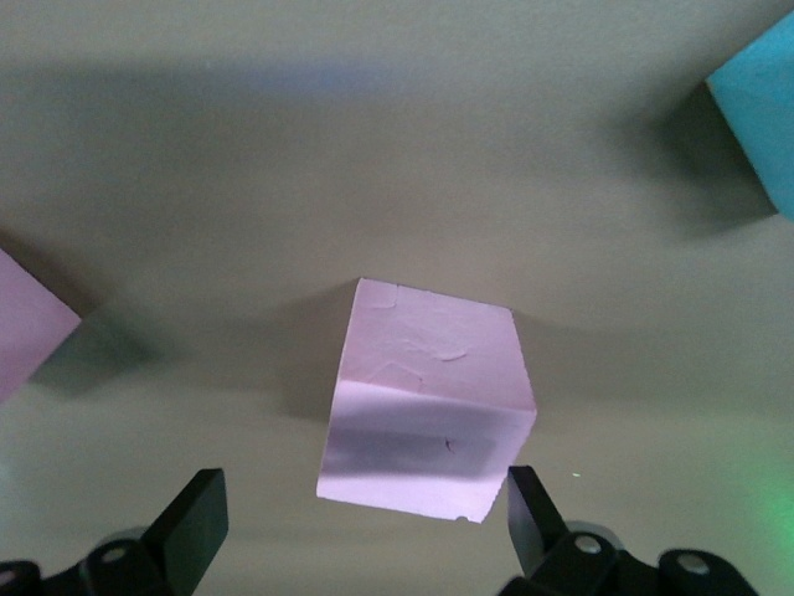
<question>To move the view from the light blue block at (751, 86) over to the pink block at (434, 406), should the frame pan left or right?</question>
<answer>Left.</answer>
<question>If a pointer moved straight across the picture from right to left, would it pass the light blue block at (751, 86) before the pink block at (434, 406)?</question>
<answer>Yes.</answer>
